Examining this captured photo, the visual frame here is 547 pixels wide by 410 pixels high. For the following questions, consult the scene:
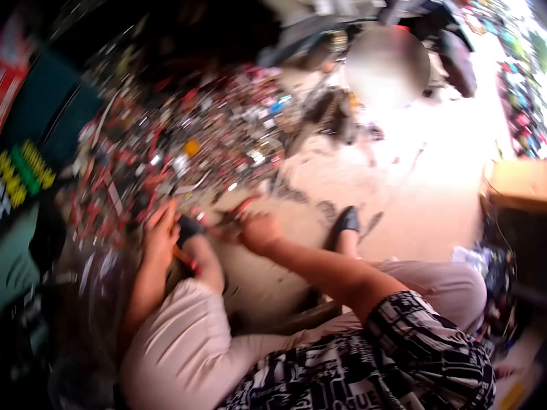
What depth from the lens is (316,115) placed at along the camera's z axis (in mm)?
534

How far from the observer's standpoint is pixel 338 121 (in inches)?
21.47

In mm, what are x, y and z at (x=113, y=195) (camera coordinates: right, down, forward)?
(-421, -21, 437)

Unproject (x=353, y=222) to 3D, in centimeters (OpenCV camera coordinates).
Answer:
(23.8, 5.3, 59.7)

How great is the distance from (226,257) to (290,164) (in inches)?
12.16

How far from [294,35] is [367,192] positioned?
1.684ft

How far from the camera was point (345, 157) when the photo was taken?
594mm

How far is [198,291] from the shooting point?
328 millimetres

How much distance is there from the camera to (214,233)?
0.53m

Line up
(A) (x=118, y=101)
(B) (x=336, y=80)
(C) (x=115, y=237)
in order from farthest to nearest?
(B) (x=336, y=80)
(C) (x=115, y=237)
(A) (x=118, y=101)

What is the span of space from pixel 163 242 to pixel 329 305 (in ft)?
1.41

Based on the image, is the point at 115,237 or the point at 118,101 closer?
the point at 118,101

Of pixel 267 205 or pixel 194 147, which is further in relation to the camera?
pixel 267 205

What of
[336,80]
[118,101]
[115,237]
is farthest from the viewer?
[336,80]

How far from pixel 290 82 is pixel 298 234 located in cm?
43.7

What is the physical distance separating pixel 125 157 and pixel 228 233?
0.33 meters

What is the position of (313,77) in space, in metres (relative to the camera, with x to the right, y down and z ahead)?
(0.118, -0.373, 0.530)

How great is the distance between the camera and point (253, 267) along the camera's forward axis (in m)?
0.58

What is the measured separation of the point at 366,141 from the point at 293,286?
50.6 cm

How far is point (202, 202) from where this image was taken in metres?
0.52

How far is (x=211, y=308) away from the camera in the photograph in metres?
0.28

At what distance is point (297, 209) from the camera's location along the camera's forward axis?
0.58 meters
